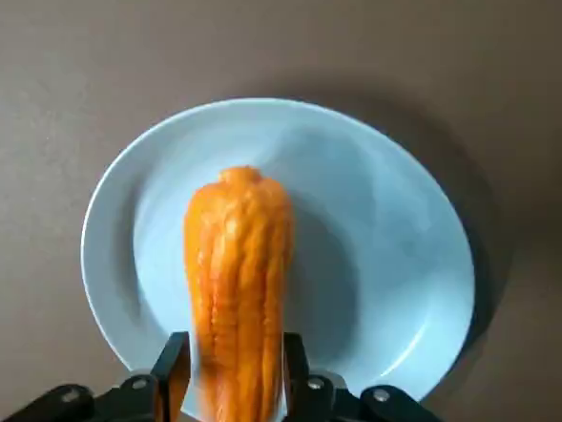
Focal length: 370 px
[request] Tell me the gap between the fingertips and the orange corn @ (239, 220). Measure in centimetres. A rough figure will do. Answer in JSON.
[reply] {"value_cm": 6}
